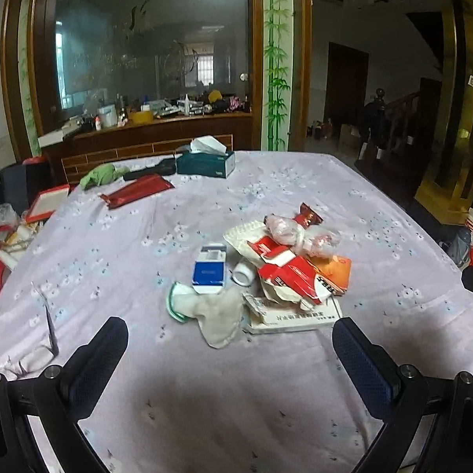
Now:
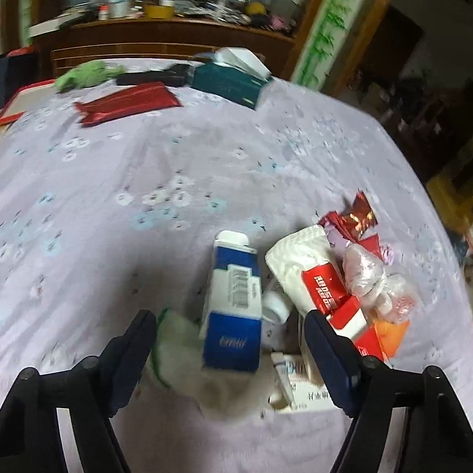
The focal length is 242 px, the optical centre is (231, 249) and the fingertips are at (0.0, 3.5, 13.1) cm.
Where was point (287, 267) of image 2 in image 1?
[239, 241]
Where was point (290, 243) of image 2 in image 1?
[240, 231]
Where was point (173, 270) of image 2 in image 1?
[182, 269]
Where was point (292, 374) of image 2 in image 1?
[262, 306]
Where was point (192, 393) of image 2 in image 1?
[194, 318]
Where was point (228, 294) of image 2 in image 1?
[205, 261]
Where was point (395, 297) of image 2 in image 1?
[312, 238]
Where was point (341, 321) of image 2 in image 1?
[272, 256]
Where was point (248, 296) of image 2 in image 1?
[217, 259]
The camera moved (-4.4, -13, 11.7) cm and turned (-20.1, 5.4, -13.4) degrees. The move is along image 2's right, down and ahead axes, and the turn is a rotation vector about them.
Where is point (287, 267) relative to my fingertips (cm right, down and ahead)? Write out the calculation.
In image 1: (239, 241)
Lens distortion: small
With the camera's turn undone = (239, 241) rotated by (20.1, -5.4, 13.4) degrees = (228, 152)
Parallax in y = 152 − 267 = -115 px
Pixels from centre = 152 − 249 = -97 px
Depth = (focal length × move down − pixels from centre × move ahead) ÷ parallax = (242 × (-13) − (-97) × 11.7) ÷ (-115) = (-3146 − (-1134.9)) ÷ (-115) = -2011.1 ÷ (-115) = 17.5 cm
Right of the camera ≈ 4.2 cm
Down from the camera ≈ 1.4 cm
From the fingertips = (right, down, depth) − fingertips = (4.2, 1.4, 17.5) − (0.0, 3.5, 13.1) = (4.2, -2.1, 4.4) cm
Between the fingers? no
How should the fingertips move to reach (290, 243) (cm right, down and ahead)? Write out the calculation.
In image 1: (240, 231)
Lens distortion: small
With the camera's turn undone = (240, 231) rotated by (20.1, -5.4, 13.4) degrees = (232, 140)
Parallax in y = 140 − 243 = -103 px
Pixels from centre = 140 − 249 = -109 px
Depth = (focal length × move down − pixels from centre × move ahead) ÷ parallax = (242 × (-13) − (-109) × 11.7) ÷ (-103) = (-3146 − (-1275.3)) ÷ (-103) = -1870.7 ÷ (-103) = 18.2 cm
Right of the camera = (x − centre x) × depth ÷ focal length = (290 − 231) × 18.2 ÷ 242 = 4.4 cm
Down from the camera = (y − centre y) × depth ÷ focal length = (243 − 249) × 18.2 ÷ 242 = -0.5 cm
From the fingertips = (right, down, depth) − fingertips = (4.4, -0.5, 18.2) − (0.0, 3.5, 13.1) = (4.4, -4.0, 5.1) cm
Between the fingers? no
